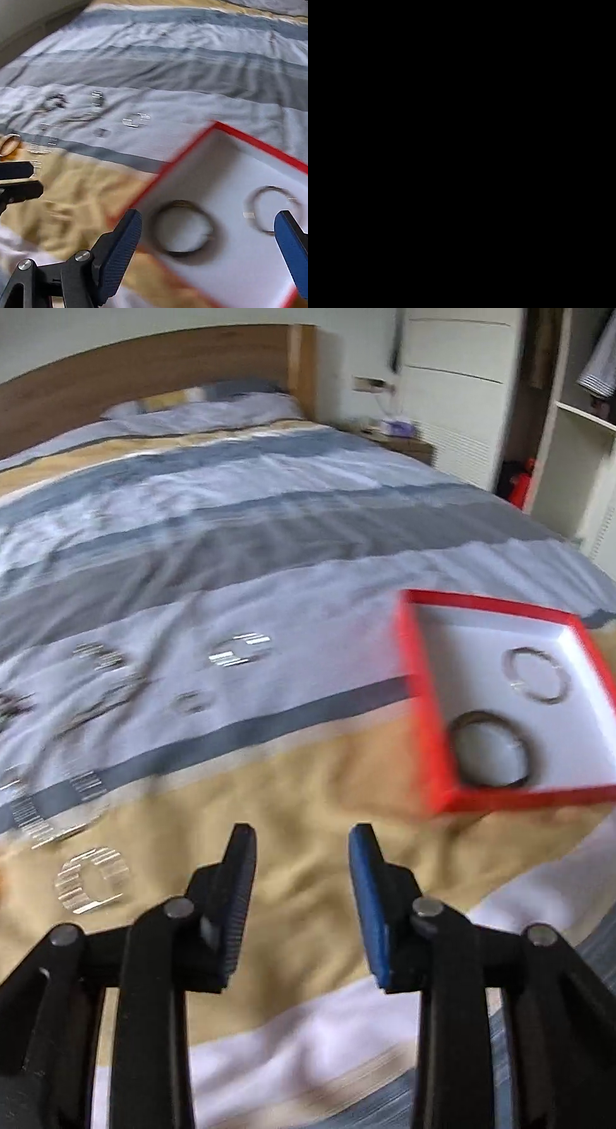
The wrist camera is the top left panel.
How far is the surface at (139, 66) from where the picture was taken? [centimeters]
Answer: Looks like 55.2cm.
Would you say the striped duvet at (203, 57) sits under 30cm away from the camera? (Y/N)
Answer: N
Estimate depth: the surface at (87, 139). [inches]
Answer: About 15.1in from the camera.
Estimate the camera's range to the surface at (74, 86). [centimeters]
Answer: Approximately 53.1cm.
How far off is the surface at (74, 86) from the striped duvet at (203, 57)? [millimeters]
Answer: About 355mm.
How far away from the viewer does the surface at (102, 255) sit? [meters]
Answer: The depth is 0.078m.
